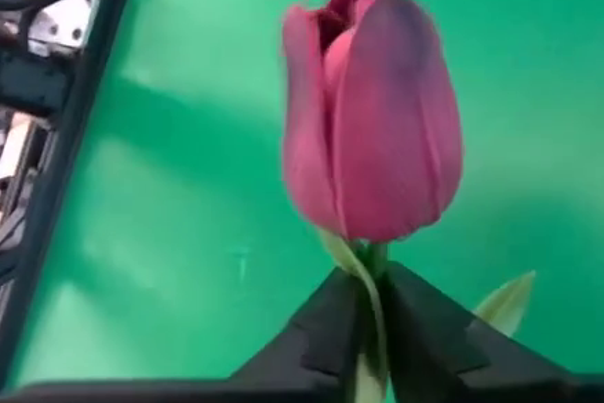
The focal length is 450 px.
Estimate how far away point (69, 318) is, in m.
0.33
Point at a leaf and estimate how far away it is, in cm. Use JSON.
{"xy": [501, 309], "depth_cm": 14.1}
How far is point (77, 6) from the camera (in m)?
0.35
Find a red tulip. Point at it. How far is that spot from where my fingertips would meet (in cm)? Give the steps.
Where the fingertips would meet: at (372, 278), depth ~ 10.9 cm
Red tulip: at (373, 148), depth ~ 8.1 cm
Forward = object depth - fingertip depth = 8.1 - 10.9 = -2.8 cm
Right of the fingertips ~ -0.3 cm
Down from the fingertips ~ -2.8 cm
Total distance = sqrt(forward**2 + right**2 + down**2) = sqrt((-2.8)**2 + (-0.3)**2 + (-2.8)**2) = 4.0 cm
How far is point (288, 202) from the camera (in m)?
0.21
